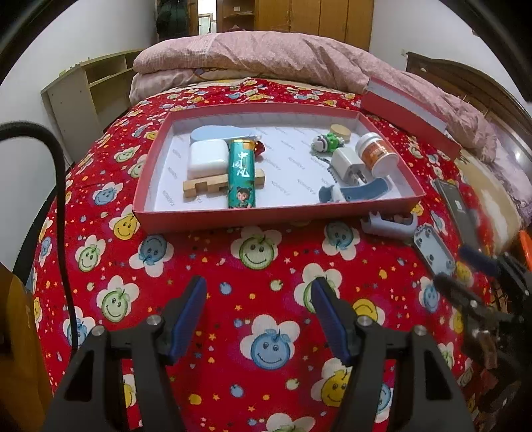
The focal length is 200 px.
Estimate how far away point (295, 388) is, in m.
0.102
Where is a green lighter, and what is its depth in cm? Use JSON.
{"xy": [242, 174], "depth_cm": 16.9}
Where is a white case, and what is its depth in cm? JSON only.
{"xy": [208, 159], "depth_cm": 18.0}
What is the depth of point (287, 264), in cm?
15.2
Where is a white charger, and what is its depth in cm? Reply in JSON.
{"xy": [346, 163], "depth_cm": 18.6}
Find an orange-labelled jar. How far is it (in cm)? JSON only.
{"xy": [377, 155], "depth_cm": 18.3}
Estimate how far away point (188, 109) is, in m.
0.225
